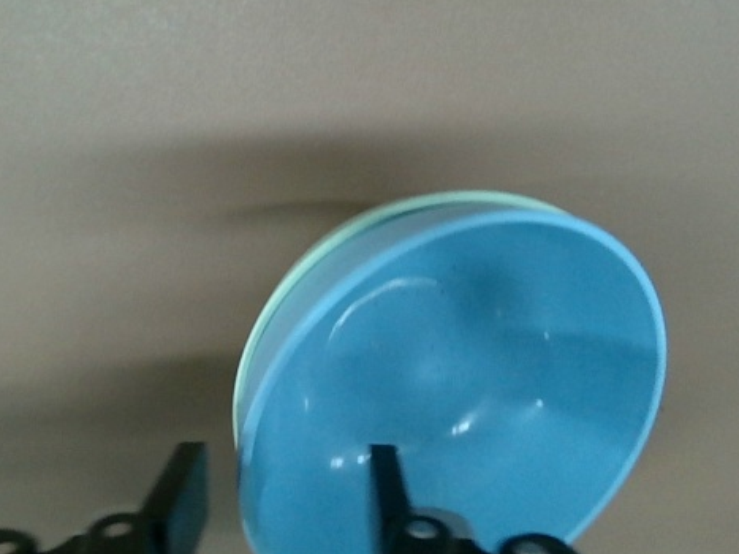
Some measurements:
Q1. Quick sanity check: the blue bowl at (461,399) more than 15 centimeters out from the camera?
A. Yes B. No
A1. A. Yes

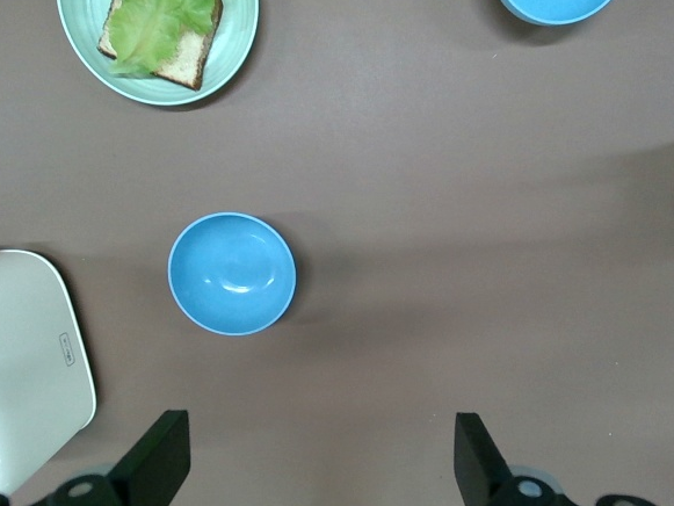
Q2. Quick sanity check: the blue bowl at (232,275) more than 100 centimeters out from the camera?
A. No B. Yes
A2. A. No

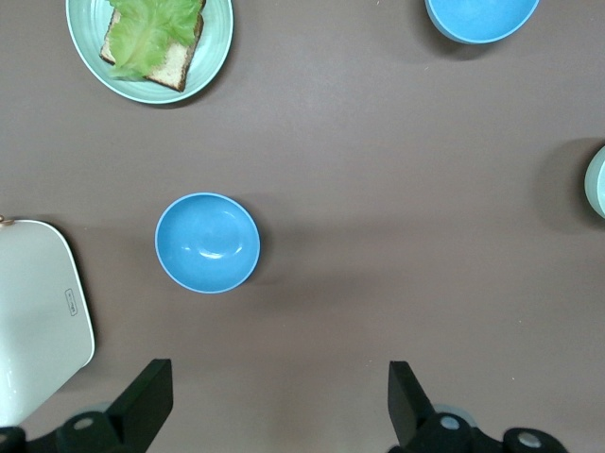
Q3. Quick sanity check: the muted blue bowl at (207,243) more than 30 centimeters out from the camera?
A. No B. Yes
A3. B. Yes

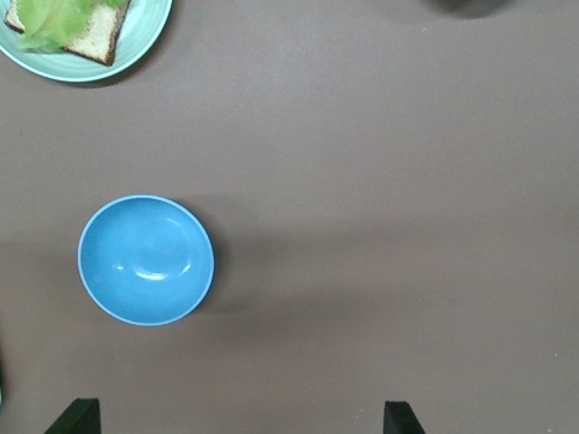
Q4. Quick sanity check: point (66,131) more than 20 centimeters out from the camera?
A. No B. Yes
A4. B. Yes

